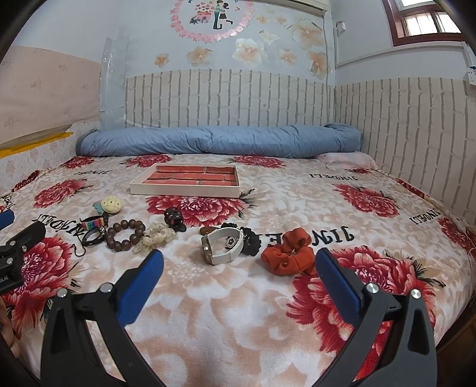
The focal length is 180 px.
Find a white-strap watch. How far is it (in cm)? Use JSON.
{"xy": [233, 235], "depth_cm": 32.1}
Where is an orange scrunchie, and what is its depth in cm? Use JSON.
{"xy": [281, 262], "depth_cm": 24.4}
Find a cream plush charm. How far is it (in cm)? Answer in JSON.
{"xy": [111, 204], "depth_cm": 36.2}
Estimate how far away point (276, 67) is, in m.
1.217
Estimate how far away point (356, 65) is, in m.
0.923
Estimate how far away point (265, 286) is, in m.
0.231
